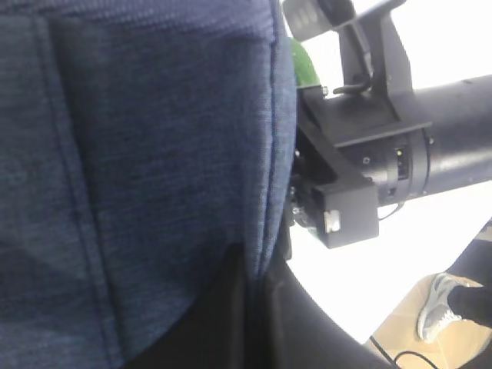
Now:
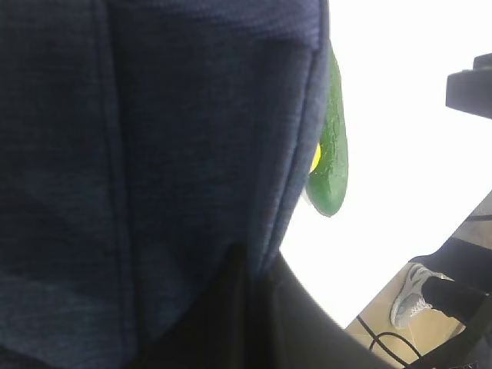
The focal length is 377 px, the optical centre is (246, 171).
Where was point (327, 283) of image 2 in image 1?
[334, 299]
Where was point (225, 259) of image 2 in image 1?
on the gripper
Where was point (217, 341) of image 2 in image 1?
on the gripper
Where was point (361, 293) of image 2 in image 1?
[374, 308]
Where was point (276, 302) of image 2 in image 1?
on the gripper
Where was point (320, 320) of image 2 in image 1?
on the gripper
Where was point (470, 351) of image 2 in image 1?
out of view
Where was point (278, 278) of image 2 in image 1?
on the gripper
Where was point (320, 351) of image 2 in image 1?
on the gripper
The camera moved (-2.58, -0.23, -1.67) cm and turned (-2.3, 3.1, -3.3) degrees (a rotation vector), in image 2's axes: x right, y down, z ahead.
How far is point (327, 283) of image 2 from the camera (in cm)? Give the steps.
Same point in image 1: (334, 299)
Lens distortion: small
Without the rotation = (334, 299) rotated by (2.3, -3.1, 3.3) degrees = (305, 285)
Disparity in x = 305 − 327 = -22 px
Pixels from centre = 305 − 246 = 59 px
Depth = (focal length × move right − pixels from centre × move ahead) ÷ disparity = (377 × (-2.58) − 59 × (-1.67)) ÷ (-22) = (-972.66 − (-98.53)) ÷ (-22) = -874.13 ÷ (-22) = 39.7 cm
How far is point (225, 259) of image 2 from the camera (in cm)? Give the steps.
Same point in image 1: it moves with the camera, so can't triangulate
Estimated depth ≈ 10.5 cm
